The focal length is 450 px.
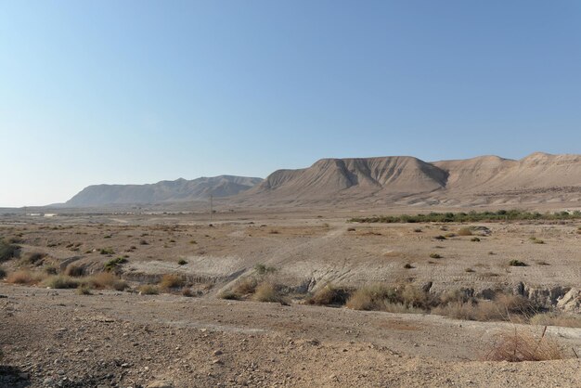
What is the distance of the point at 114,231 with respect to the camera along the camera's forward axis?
5659 cm

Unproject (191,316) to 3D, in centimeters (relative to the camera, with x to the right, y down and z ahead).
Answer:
(-304, 379, 1393)

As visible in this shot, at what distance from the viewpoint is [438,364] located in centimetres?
847

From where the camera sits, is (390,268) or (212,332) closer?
(212,332)

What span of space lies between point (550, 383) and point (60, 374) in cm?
790

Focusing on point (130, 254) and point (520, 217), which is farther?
point (520, 217)

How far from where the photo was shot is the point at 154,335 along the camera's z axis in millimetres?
10930

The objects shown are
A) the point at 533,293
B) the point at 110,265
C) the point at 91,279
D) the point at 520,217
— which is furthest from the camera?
the point at 520,217

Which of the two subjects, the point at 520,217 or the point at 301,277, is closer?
the point at 301,277

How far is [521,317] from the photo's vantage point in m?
16.6

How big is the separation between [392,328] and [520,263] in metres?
14.4

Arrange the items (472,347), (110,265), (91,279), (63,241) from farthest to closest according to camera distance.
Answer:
(63,241) > (110,265) > (91,279) > (472,347)

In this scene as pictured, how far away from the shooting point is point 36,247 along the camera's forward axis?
40.8 m

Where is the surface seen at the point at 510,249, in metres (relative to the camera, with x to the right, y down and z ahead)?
(14.58, 3.65, 29.92)

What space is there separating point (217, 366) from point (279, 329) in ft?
13.0

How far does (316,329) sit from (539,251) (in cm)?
2188

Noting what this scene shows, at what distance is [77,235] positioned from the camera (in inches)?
2009

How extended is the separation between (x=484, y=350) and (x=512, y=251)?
68.0 ft

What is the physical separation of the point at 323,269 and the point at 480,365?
58.5 feet

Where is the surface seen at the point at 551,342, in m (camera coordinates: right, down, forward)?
(5.38, 3.06, 9.30)

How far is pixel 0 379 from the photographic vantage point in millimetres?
7375

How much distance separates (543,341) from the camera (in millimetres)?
8906

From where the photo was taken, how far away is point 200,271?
90.5 ft
